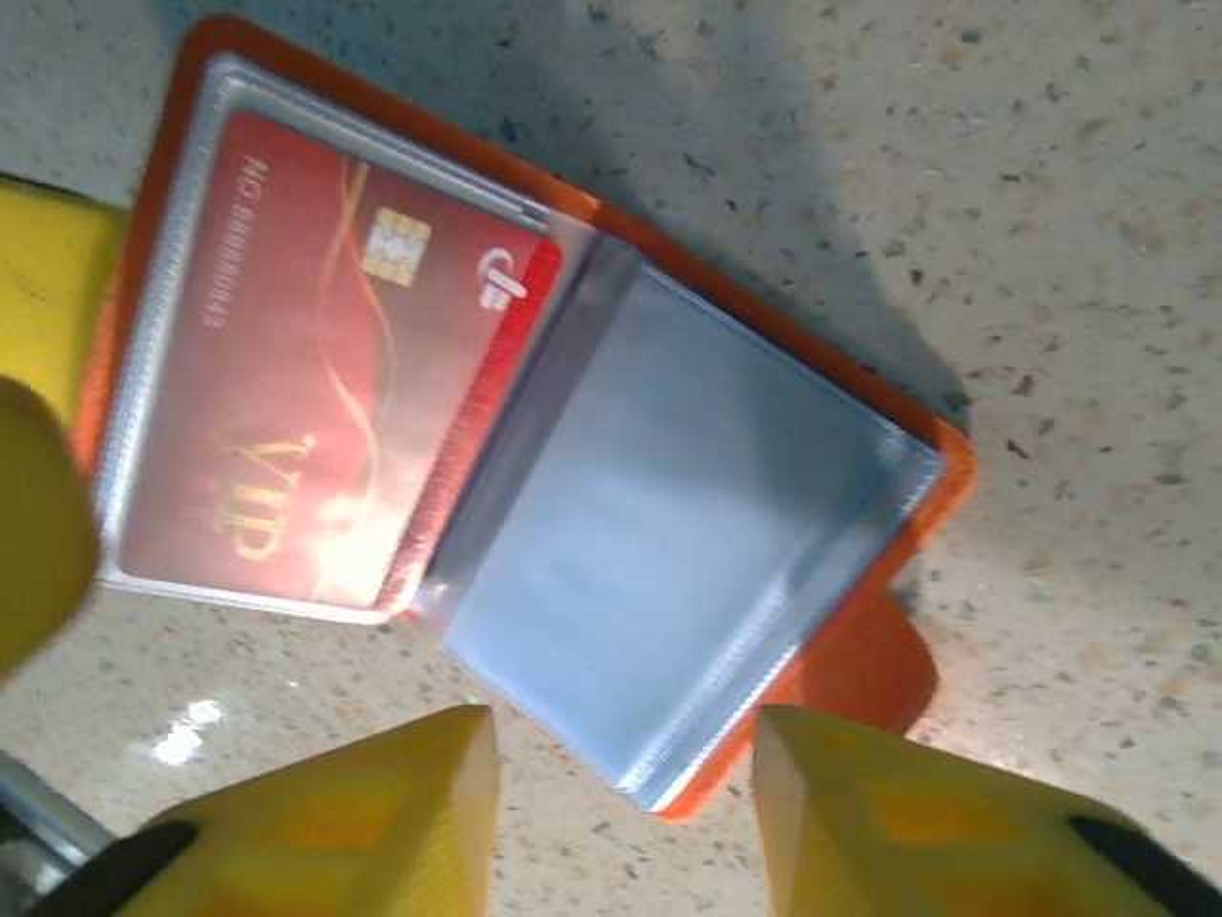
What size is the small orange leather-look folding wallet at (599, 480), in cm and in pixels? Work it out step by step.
True size ~ 13.7 cm
Endpoints: (118, 277), (897, 607)
Apparent size = sqrt((897 - 118)**2 + (607 - 277)**2) = 846 px
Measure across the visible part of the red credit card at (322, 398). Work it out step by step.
True size ~ 5.3 cm
Endpoints: (172, 335), (469, 460)
Apparent size = sqrt((469 - 172)**2 + (460 - 335)**2) = 322 px
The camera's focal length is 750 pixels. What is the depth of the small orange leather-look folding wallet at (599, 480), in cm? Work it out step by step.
Distance = focal length * true size / apparent size = 750 * 13.7 / 846 = 12.1 cm
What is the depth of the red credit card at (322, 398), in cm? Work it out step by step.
Distance = focal length * true size / apparent size = 750 * 5.3 / 322 = 12.3 cm
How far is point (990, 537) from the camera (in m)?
0.123
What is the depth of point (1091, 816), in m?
0.063
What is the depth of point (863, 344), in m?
0.126
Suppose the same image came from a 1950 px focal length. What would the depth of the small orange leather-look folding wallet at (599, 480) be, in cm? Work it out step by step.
Distance = focal length * true size / apparent size = 1950 * 13.7 / 846 = 31.6 cm
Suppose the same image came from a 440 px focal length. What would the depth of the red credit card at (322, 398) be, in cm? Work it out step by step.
Distance = focal length * true size / apparent size = 440 * 5.3 / 322 = 7.2 cm
